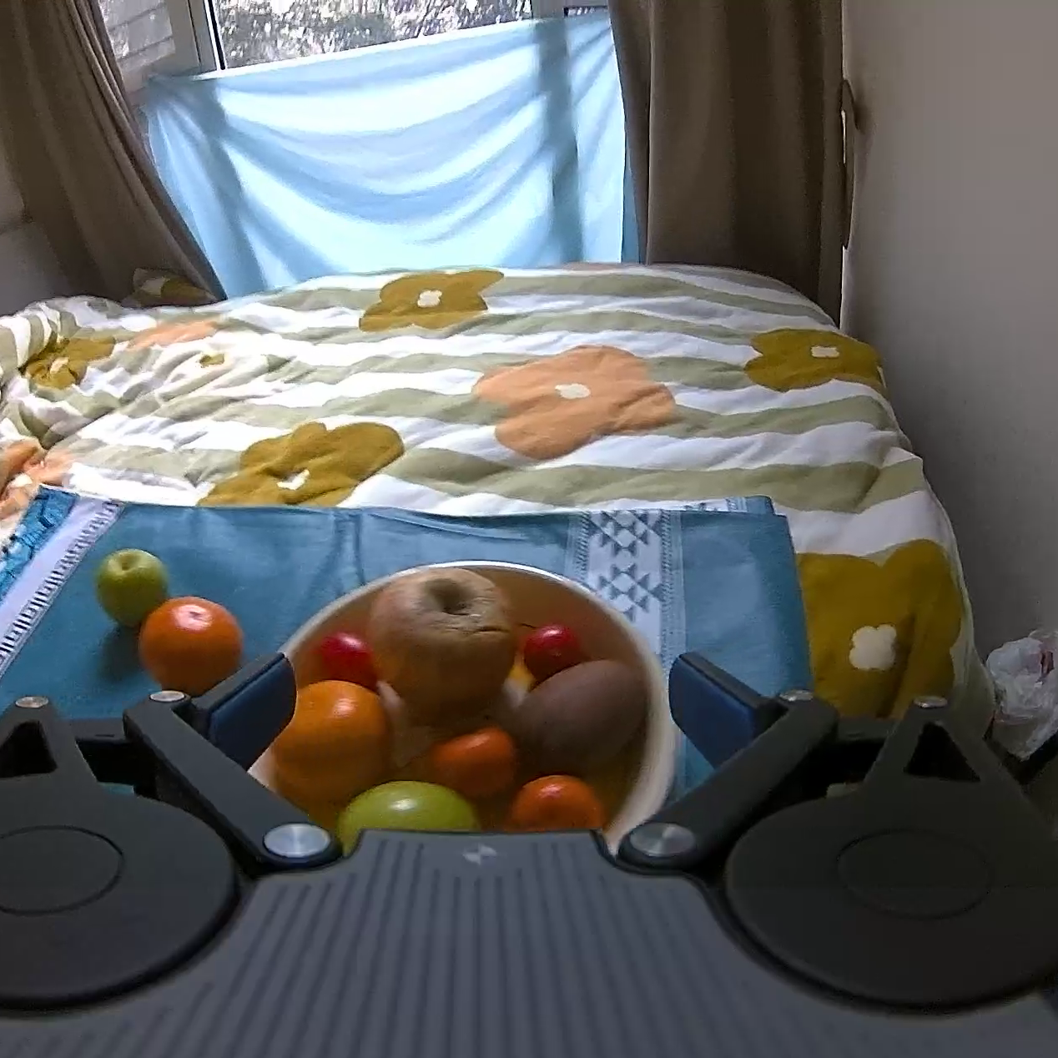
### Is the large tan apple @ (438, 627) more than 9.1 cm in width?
No

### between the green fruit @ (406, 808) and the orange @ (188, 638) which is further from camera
The orange

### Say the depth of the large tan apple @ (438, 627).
26.8 cm

